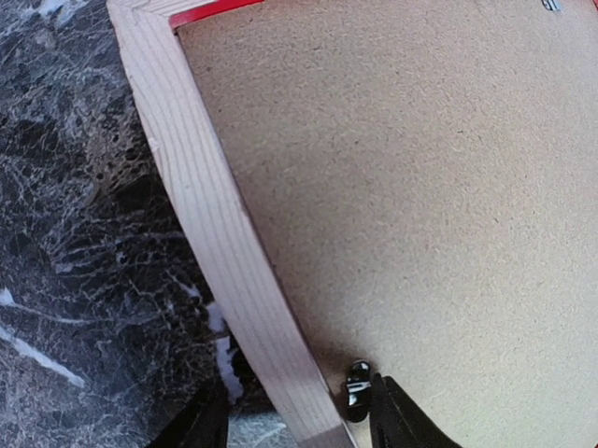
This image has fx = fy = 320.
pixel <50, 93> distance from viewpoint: 7.9 cm
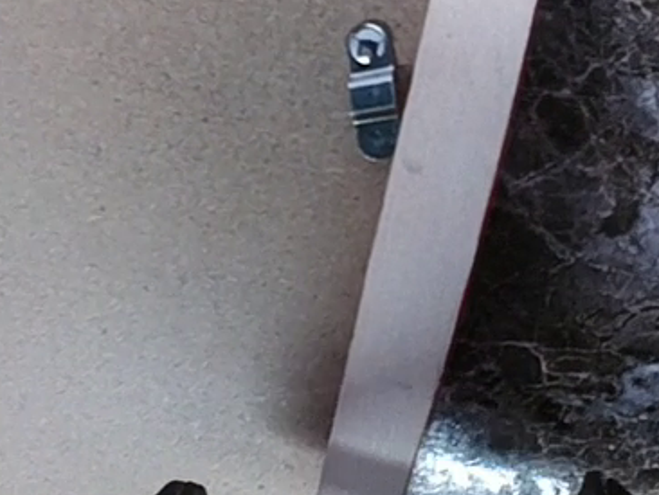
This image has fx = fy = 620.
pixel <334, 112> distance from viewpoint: 10.8 cm
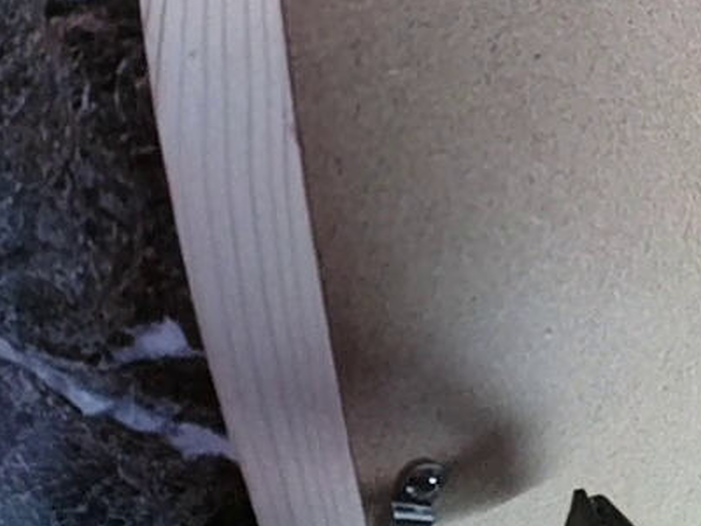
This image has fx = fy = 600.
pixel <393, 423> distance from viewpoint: 9.8 cm
